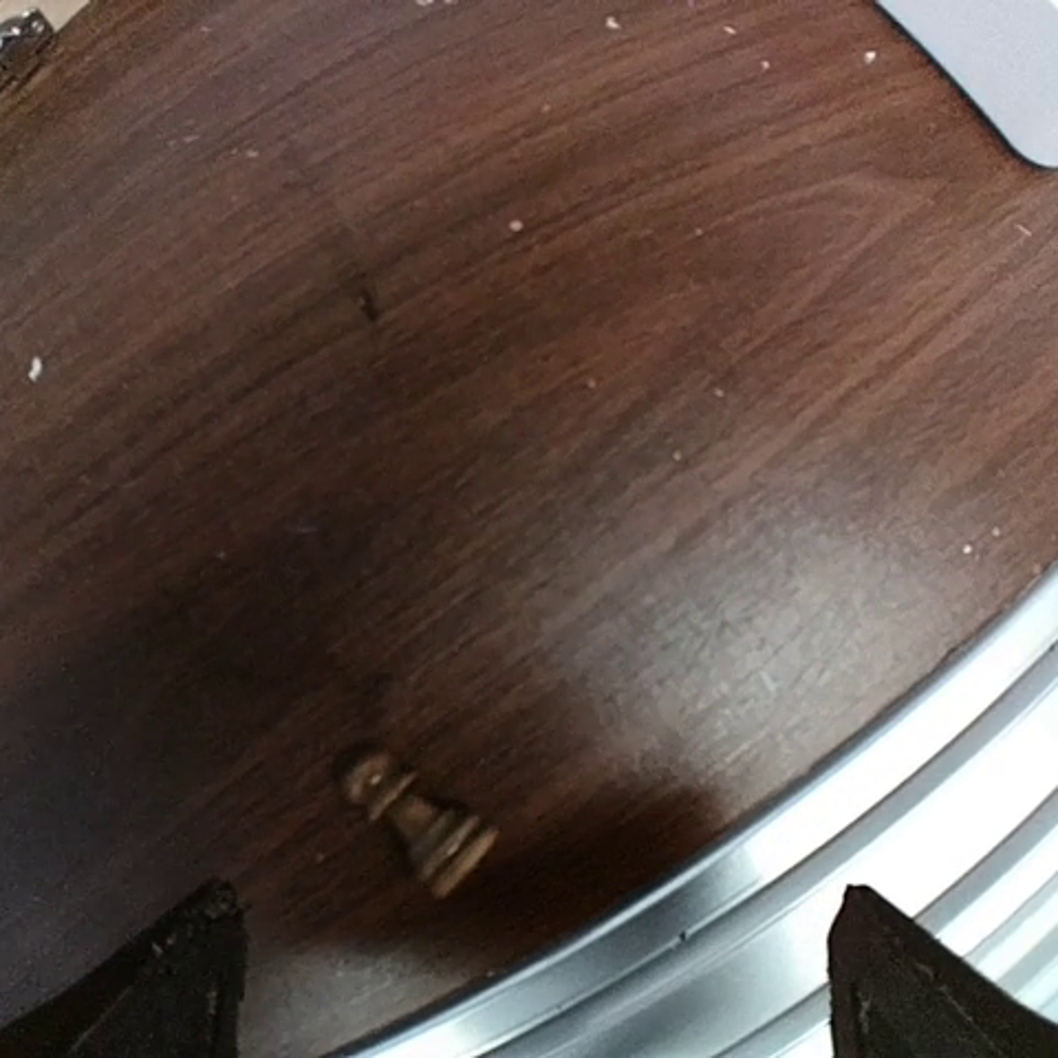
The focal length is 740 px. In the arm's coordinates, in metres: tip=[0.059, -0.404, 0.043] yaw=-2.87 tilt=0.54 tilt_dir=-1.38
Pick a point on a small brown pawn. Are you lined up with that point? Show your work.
Small brown pawn: pixel (446, 838)
Going straight down, the gripper lands at: (531, 864)
Error right in the image ≈ -0.015 m
Error up in the image ≈ 0.005 m
Image right, in the arm's axes = (cos(yaw), sin(yaw)) = (cos(-2.87), sin(-2.87)) = (-0.963, -0.268)
Image up, in the arm's axes = (-sin(yaw), cos(yaw)) = (0.268, -0.963)
Move = error right · image right + error up · image up = -0.015 · (-0.963, -0.268) + 0.005 · (0.268, -0.963) = (0.016, -0.001) m
Goal = tip + move = (0.059, -0.404) + (0.016, -0.001) = (0.075, -0.405) m
Length of the move = √(0.016² + (-0.001)²) = 0.016 m
Lined up (within 0.02 m)? 0.016 < 0.02, so yes
